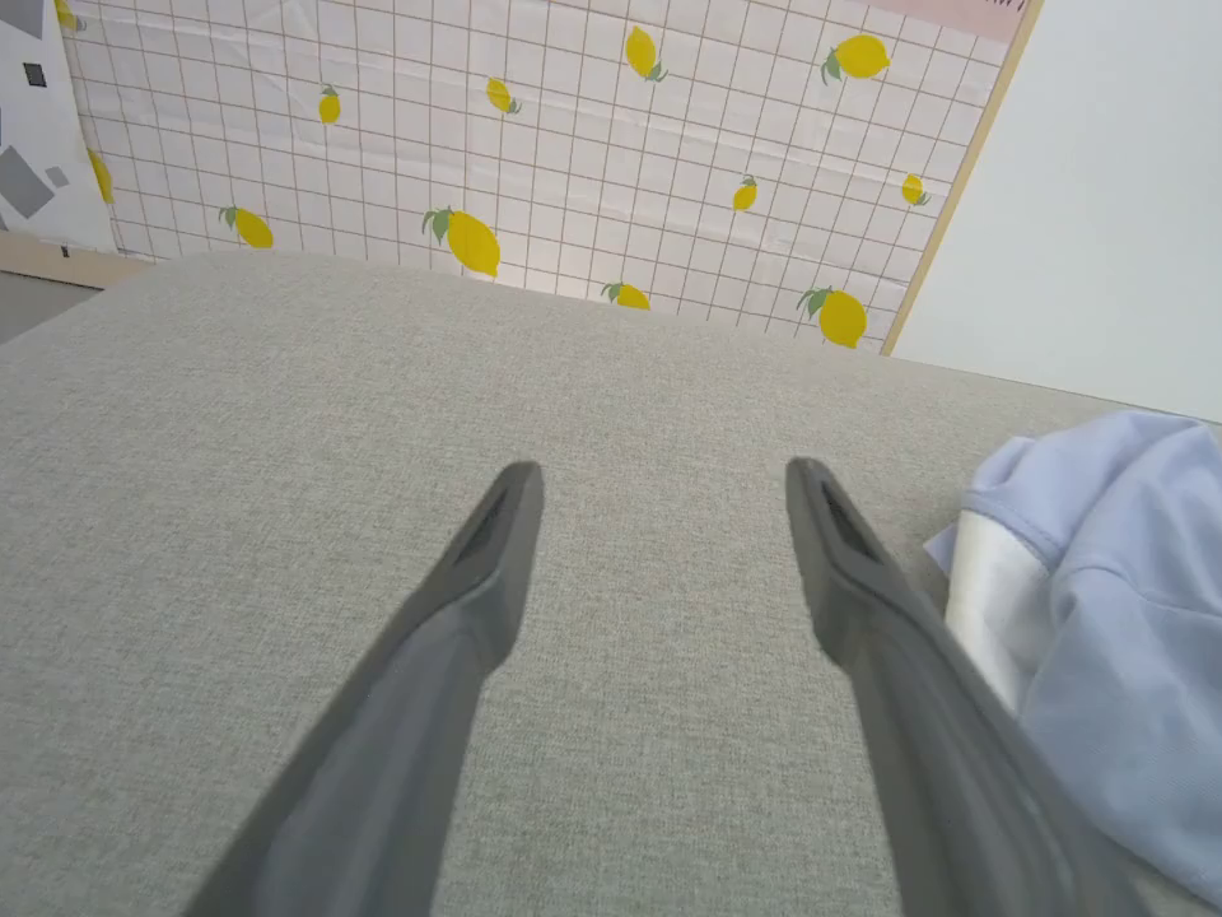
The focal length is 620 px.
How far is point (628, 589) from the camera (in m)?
0.235
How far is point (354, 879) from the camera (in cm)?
5.2
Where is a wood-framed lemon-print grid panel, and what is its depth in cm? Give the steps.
Location: (497, 140)
Opposite edges: (112, 175), (964, 175)
Size in pixels = 964 - 112 = 852 px
True size ≈ 124.3 cm
Distance from the camera = focal length · true size / size in pixels = 620 · 124.3 / 852 = 90.5 cm
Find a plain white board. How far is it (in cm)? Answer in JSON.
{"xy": [1207, 192], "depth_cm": 97.7}
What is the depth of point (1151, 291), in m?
1.077
